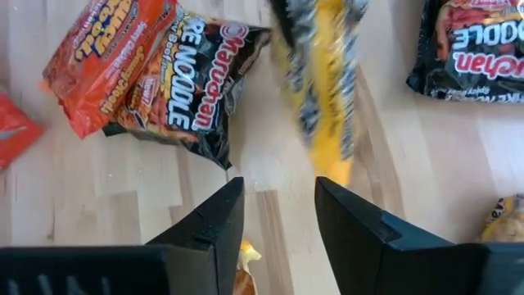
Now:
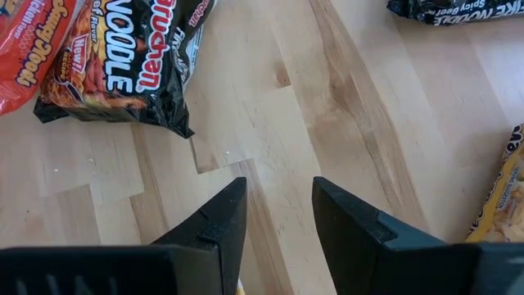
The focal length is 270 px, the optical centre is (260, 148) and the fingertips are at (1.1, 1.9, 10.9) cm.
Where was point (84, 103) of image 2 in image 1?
[146, 129]
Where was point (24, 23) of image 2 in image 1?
[114, 67]
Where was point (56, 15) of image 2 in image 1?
[136, 60]
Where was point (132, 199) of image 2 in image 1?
[171, 209]
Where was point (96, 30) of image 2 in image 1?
[164, 73]
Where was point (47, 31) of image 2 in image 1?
[127, 72]
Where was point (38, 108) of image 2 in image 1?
[106, 125]
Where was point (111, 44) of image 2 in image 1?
[175, 87]
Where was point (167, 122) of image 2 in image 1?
[212, 155]
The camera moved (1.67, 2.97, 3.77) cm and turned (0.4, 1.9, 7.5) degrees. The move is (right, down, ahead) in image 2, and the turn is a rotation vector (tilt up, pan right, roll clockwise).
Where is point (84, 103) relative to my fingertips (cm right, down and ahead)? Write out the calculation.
Match in image 1: (146, 129)
Lens distortion: small
Corrected for the turn = (146, 129) rotated by (-0.4, -1.9, -7.5) degrees = (134, 146)
Shift in x = 134 - 84 = 50 px
Pixels from centre = 134 - 260 = -126 px
Depth = (focal length × move right - pixels from centre × move ahead) / shift = (270 × 1.67 - (-126) × 3.77) / 50 = (450.9 - (-475.02)) / 50 = 925.92 / 50 = 18.5 cm
Right of the camera = (x - centre x) × depth / focal length = (84 - 260) × 18.5 / 270 = -12.1 cm
Down from the camera = (y - centre y) × depth / focal length = (103 - 148) × 18.5 / 270 = -3.1 cm
Offset = (right, down, depth) - fingertips = (-12.1, -3.1, 18.5) - (1.1, 1.9, 10.9) = (-13.2, -5.0, 7.6) cm
Between the fingers? no
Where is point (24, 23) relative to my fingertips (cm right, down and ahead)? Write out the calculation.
Match in image 1: (114, 67)
Lens distortion: small
Corrected for the turn = (114, 67) rotated by (-0.4, -1.9, -7.5) degrees = (93, 88)
Shift in x = 93 - 24 = 69 px
Pixels from centre = 93 - 260 = -167 px
Depth = (focal length × move right - pixels from centre × move ahead) / shift = (270 × 1.67 - (-167) × 3.77) / 69 = (450.9 - (-629.59)) / 69 = 1080.49 / 69 = 15.7 cm
Right of the camera ≈ -13.9 cm
Down from the camera ≈ -7.3 cm
Offset = (right, down, depth) - fingertips = (-13.9, -7.3, 15.7) - (1.1, 1.9, 10.9) = (-15.0, -9.2, 4.8) cm
Between the fingers? no
